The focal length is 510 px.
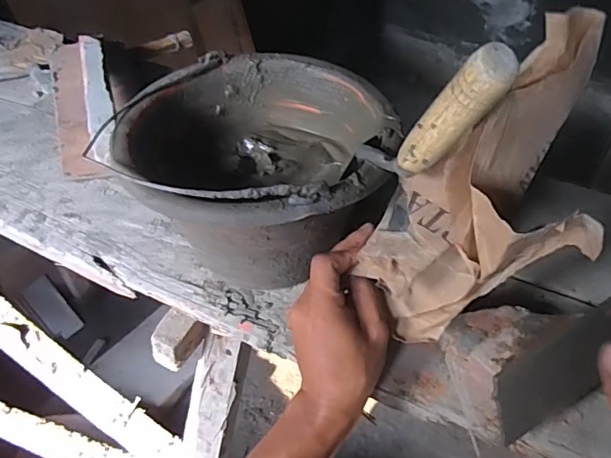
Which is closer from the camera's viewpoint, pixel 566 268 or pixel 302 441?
pixel 302 441

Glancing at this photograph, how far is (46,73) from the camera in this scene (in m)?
0.806

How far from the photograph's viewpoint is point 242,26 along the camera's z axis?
2065 mm

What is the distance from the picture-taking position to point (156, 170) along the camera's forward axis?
542mm

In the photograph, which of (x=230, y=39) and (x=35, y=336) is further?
(x=230, y=39)

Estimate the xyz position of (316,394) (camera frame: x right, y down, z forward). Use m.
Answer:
(0.009, 0.134, 0.418)

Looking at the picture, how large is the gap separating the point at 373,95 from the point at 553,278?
277mm

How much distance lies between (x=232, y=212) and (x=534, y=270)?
0.352 meters

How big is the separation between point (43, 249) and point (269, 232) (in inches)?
12.27

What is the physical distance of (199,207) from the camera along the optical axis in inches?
15.43

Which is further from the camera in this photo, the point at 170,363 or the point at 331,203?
the point at 170,363

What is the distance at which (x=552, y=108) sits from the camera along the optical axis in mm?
411

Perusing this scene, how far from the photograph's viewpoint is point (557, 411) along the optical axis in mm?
436

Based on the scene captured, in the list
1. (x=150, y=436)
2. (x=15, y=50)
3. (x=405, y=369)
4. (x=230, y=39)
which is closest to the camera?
(x=405, y=369)

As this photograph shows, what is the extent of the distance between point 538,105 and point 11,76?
80.6 centimetres

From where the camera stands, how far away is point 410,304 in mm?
437

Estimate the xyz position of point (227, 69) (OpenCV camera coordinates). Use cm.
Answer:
(-8.3, -17.0, 54.7)

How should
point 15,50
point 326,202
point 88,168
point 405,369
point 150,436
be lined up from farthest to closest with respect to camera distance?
point 15,50 → point 150,436 → point 88,168 → point 405,369 → point 326,202

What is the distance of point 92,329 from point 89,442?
3.957 ft

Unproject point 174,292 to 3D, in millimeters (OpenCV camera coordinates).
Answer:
(-139, 68, 546)

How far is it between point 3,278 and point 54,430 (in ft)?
3.108

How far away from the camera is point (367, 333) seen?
0.408m

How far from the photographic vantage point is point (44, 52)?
86.1 cm
